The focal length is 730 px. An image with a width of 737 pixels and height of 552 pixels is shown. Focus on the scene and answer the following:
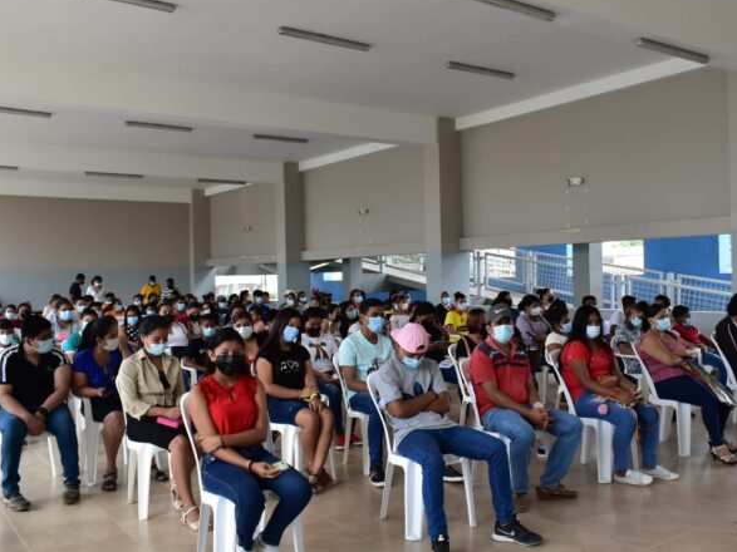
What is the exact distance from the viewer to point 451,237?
1161 cm

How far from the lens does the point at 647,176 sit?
29.4 ft

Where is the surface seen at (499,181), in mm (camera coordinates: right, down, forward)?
(2004, -1453, 11057)

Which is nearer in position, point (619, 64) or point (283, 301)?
point (619, 64)

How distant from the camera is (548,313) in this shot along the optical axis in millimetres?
6678

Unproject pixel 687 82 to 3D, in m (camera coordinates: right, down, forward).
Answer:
(3.76, -2.29, 8.43)

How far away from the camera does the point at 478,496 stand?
4267 millimetres

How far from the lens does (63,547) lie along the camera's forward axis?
3.61 meters

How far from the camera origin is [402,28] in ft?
24.6

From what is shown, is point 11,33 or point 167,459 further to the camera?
point 11,33

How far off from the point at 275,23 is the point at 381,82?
8.07 ft

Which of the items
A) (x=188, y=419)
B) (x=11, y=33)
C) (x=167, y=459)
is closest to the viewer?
(x=188, y=419)

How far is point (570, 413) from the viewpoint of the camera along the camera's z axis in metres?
4.43

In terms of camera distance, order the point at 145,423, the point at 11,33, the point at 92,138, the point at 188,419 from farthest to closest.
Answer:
the point at 92,138 → the point at 11,33 → the point at 145,423 → the point at 188,419

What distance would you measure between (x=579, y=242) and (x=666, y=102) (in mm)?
2179

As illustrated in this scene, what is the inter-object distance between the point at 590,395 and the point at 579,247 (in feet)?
20.1

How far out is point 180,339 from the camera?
744cm

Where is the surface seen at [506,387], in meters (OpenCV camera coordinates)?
(0.79, 0.64, 4.12)

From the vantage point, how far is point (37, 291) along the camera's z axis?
1723 cm

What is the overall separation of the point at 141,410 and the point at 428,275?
814cm

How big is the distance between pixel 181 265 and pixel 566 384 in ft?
50.8

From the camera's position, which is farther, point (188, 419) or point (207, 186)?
point (207, 186)

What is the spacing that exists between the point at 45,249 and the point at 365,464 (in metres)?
14.6
